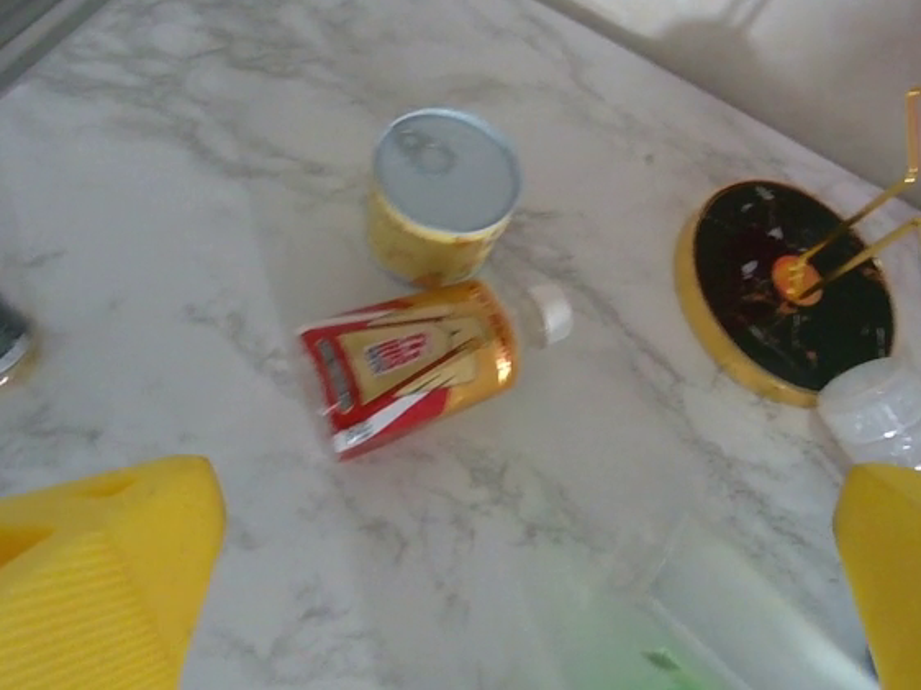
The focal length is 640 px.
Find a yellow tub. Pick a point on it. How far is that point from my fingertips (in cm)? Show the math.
Where the fingertips would meet: at (528, 494), depth: about 9.5 cm
Yellow tub: at (440, 207), depth: about 30.8 cm
Ahead = object depth - fingertip depth = 30.8 - 9.5 = 21.3 cm
Right of the fingertips: about -4.0 cm
Down from the fingertips: about -7.1 cm
Total distance = sqrt(ahead^2 + right^2 + down^2) = sqrt(21.3^2 + (-4.0)^2 + (-7.1)^2) = 22.8 cm
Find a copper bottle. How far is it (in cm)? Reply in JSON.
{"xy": [418, 363], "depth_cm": 27.5}
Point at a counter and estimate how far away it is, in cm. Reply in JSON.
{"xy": [164, 182], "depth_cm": 33.6}
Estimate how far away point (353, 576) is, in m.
0.284
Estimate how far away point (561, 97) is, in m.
0.446
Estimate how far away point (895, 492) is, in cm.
8.3
